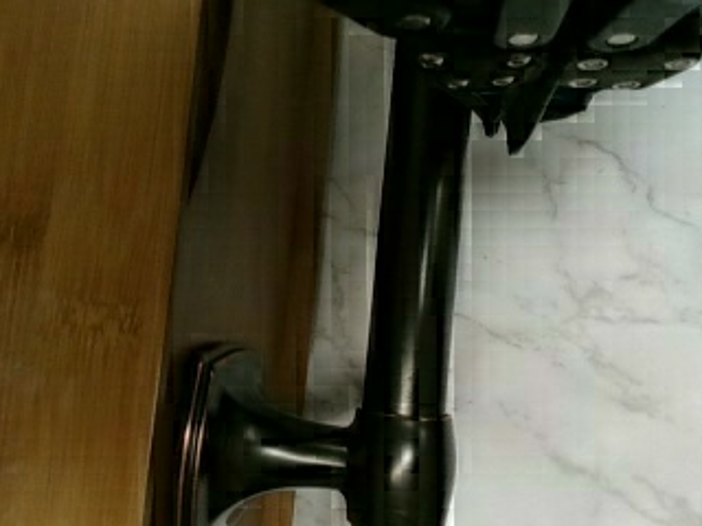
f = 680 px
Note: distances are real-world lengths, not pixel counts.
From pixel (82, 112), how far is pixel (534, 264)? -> 16.0 cm
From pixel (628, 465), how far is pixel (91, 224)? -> 19.1 cm
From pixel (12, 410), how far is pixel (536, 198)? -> 18.0 cm
